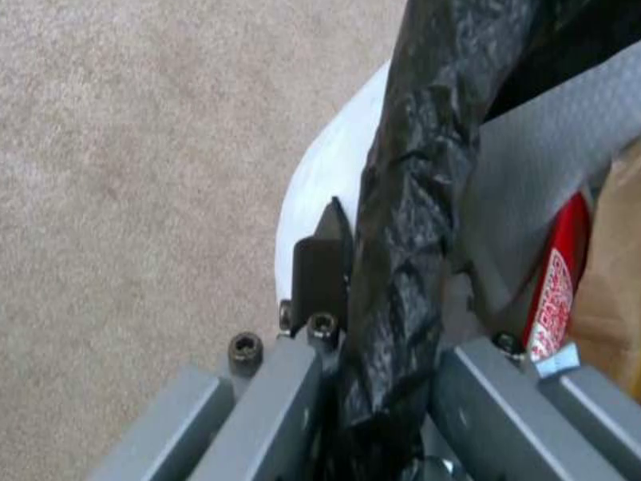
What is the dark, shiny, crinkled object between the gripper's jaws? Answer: A black plastic bag
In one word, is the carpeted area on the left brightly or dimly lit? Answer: Brightly
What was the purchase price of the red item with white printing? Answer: The price of the red item cannot be determined from the photo.
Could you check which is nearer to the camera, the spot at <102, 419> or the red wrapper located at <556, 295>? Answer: red wrapper located at <556, 295>
